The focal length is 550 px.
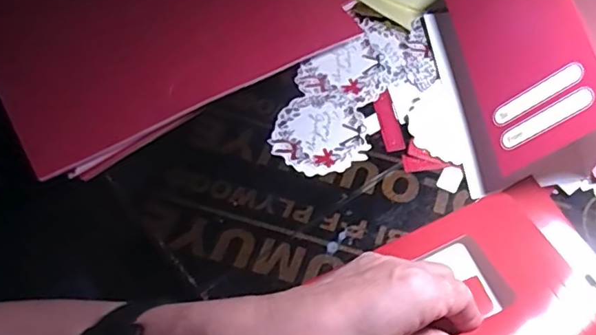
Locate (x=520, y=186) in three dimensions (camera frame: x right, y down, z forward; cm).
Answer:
(16.5, 1.4, 38.6)

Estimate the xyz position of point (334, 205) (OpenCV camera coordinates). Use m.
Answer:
(0.027, 0.028, 0.398)

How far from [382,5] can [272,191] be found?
0.675 ft

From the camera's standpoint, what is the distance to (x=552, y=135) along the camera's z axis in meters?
0.341

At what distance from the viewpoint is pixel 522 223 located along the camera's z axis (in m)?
0.368

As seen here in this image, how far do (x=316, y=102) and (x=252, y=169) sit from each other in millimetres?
79

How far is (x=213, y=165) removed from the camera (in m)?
0.425

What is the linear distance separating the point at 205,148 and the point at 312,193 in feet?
0.297

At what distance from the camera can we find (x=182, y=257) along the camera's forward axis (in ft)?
1.256

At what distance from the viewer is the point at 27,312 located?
335mm

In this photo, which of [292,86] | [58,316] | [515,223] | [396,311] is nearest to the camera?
[396,311]

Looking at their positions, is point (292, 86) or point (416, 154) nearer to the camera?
point (416, 154)

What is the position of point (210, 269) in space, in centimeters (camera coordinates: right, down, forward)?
(-5.7, 6.9, 37.6)

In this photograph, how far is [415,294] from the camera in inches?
10.42

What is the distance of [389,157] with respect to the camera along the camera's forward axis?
1.365ft

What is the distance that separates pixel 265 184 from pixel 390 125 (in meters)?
0.109

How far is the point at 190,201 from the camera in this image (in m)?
0.405

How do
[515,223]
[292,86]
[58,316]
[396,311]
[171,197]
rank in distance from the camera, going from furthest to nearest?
1. [292,86]
2. [171,197]
3. [515,223]
4. [58,316]
5. [396,311]

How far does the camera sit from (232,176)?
415 millimetres

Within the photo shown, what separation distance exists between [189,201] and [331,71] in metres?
0.158

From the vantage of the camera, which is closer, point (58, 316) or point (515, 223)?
point (58, 316)

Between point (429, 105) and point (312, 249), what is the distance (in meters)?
0.152
